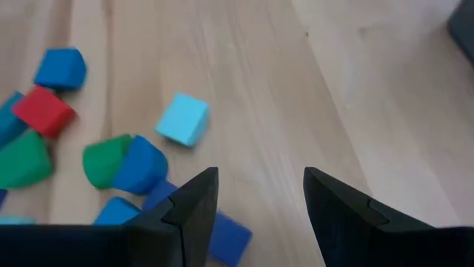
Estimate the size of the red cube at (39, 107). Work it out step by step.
True span ≈ 4.1 cm
Endpoints: (24, 95), (64, 128)
Span in the image = √((64 - 24)² + (128 - 95)²) = 52 px
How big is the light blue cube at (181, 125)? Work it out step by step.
True span ≈ 3.8 cm
Endpoints: (174, 141), (195, 98)
Span in the image = √((195 - 174)² + (141 - 98)²) = 48 px
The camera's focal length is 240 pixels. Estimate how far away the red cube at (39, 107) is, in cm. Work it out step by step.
Depth = focal length × true span / span in the image = 240 × 4.1 / 52 = 18.9 cm
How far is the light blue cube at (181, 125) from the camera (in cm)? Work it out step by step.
Depth = focal length × true span / span in the image = 240 × 3.8 / 48 = 19.0 cm
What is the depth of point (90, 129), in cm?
20.8
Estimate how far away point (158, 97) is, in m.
0.21
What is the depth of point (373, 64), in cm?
20.8
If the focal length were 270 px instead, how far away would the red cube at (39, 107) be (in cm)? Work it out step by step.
Depth = focal length × true span / span in the image = 270 × 4.1 / 52 = 21.3 cm
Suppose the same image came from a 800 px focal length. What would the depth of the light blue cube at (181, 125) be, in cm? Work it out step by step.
Depth = focal length × true span / span in the image = 800 × 3.8 / 48 = 63.3 cm
